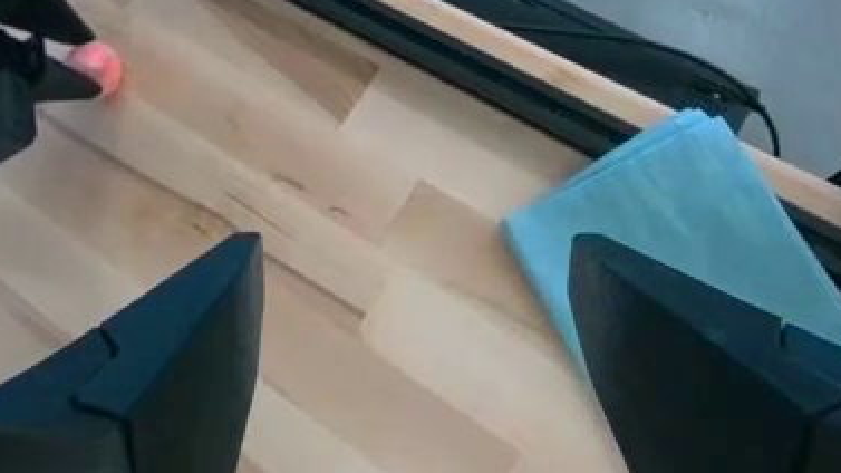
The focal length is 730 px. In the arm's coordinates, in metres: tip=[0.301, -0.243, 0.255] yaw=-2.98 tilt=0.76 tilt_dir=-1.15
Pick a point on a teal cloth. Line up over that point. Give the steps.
Teal cloth: at (674, 197)
Where the gripper would land: (518, 372)
Offset right in the picture ≈ 0.078 m
Offset up in the picture ≈ 0.075 m
Picture right, in the arm's axes = (cos(yaw), sin(yaw)) = (cos(-2.98), sin(-2.98)) = (-0.987, -0.161)
Picture up, in the arm's axes = (-sin(yaw), cos(yaw)) = (0.161, -0.987)
Move = offset right * picture right + offset up * picture up = 0.078 * (-0.987, -0.161) + 0.075 * (0.161, -0.987) = (-0.065, -0.087) m
Target = tip + move = (0.301, -0.243) + (-0.065, -0.087) = (0.236, -0.330) m
Length of the move = sqrt((-0.065)^2 + (-0.087)^2) = 0.109 m
Already lined up (within 0.02 m)? 0.109 >= 0.02, so no
